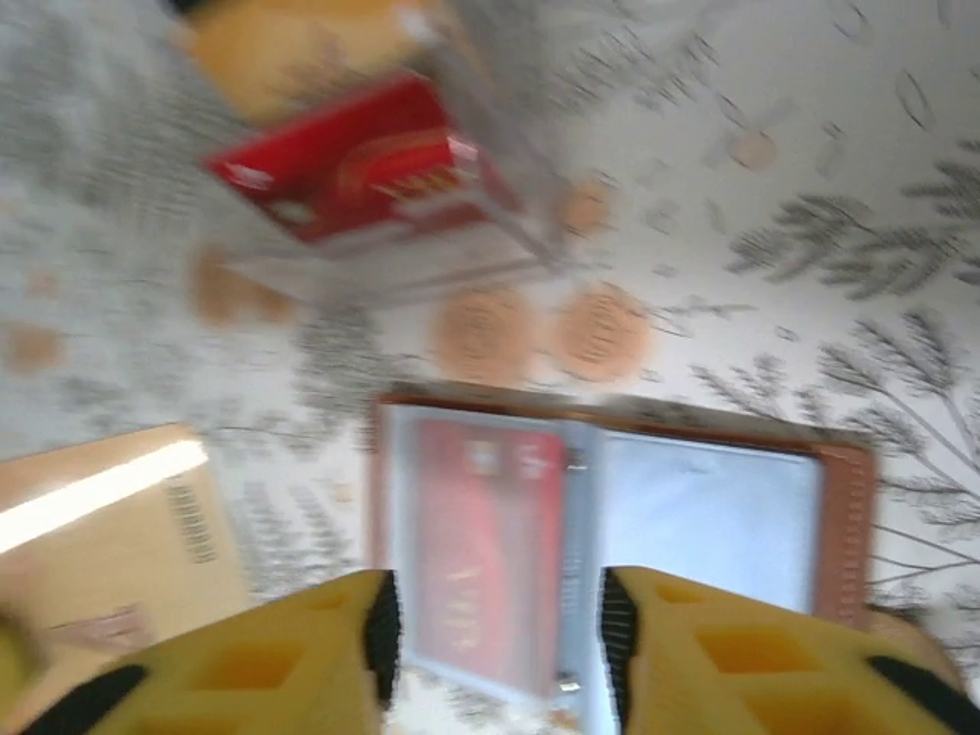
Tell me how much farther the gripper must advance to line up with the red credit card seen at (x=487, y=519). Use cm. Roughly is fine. about 8 cm
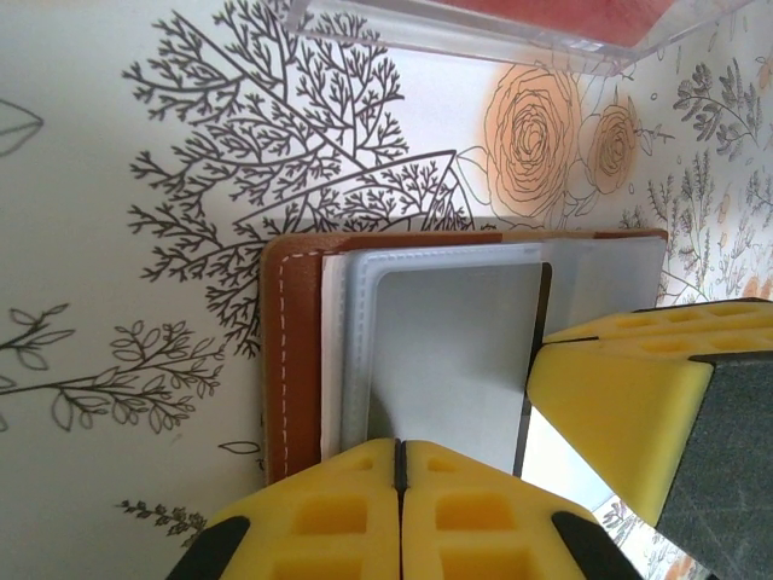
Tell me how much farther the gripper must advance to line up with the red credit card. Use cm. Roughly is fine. about 6 cm
